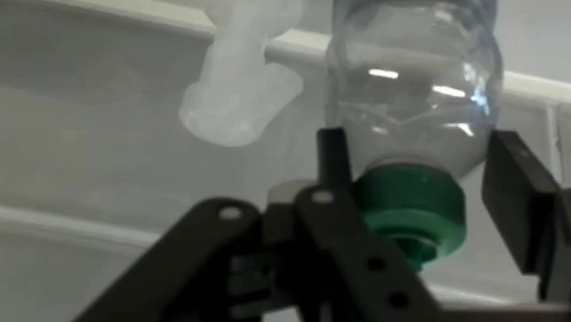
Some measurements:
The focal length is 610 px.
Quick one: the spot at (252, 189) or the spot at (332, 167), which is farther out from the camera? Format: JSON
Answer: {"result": "spot at (252, 189)"}
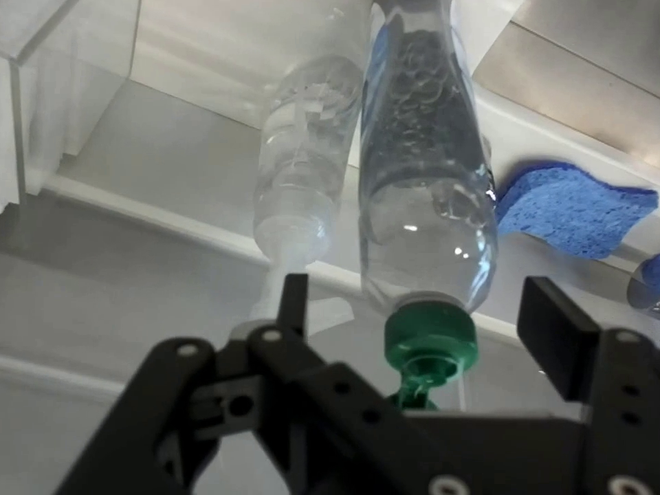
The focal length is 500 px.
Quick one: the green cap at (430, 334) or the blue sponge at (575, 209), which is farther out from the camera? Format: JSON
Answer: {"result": "blue sponge"}
